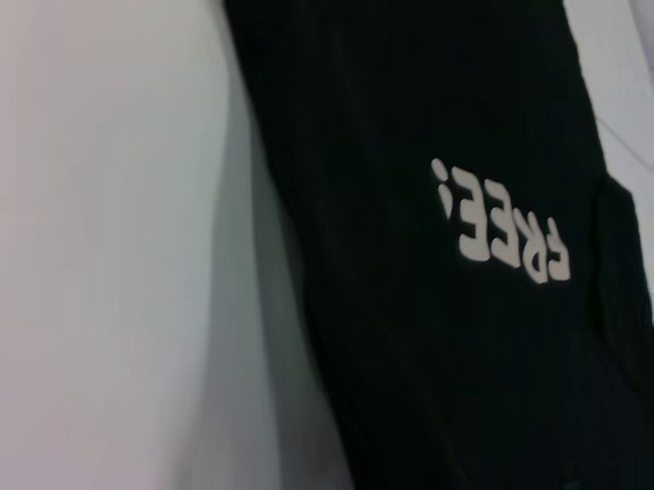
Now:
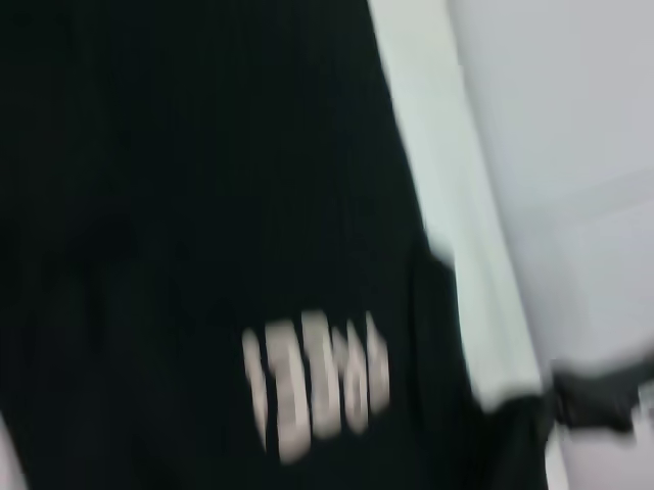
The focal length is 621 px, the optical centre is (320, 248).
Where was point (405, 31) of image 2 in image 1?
[625, 98]
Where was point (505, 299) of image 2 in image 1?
out of view
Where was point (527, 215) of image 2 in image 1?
out of view
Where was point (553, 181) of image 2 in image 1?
out of view
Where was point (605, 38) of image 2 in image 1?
out of view
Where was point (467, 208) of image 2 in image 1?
out of view
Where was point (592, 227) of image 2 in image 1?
out of view
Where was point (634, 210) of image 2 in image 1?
out of view
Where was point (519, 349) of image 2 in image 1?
out of view
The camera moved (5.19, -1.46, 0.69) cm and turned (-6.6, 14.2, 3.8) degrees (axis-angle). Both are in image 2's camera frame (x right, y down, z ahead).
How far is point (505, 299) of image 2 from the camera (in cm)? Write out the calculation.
Same point in image 1: out of view, so can't triangulate
Depth ≈ 87.6 cm
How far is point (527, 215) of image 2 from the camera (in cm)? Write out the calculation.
Same point in image 1: out of view, so can't triangulate
Depth ≈ 94.6 cm
